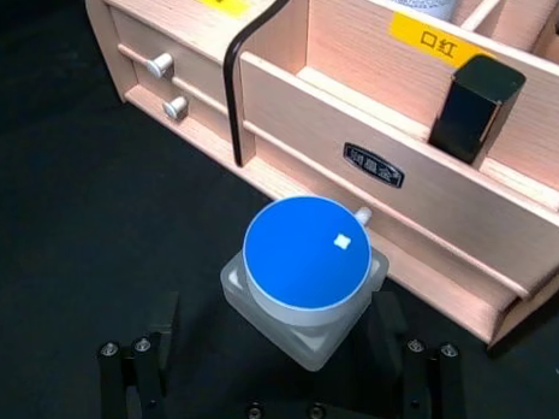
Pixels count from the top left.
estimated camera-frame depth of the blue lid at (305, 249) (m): 0.20
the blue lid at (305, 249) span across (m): 0.05
